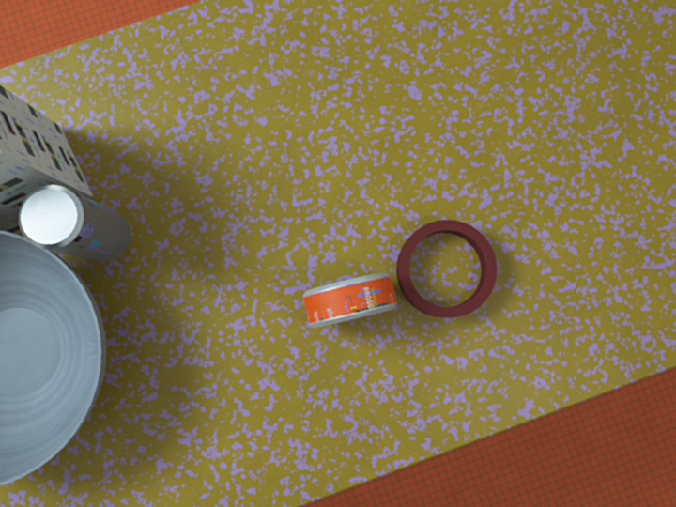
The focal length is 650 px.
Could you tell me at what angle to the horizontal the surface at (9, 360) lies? 0°.
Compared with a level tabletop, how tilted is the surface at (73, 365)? 33°.
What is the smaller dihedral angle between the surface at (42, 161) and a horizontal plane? 90°.
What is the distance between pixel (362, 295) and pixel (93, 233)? 23.9cm.
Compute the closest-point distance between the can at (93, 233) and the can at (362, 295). 18.5cm.
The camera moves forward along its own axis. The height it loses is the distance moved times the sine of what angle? 85°.
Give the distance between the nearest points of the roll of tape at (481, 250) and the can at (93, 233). 27.0cm.
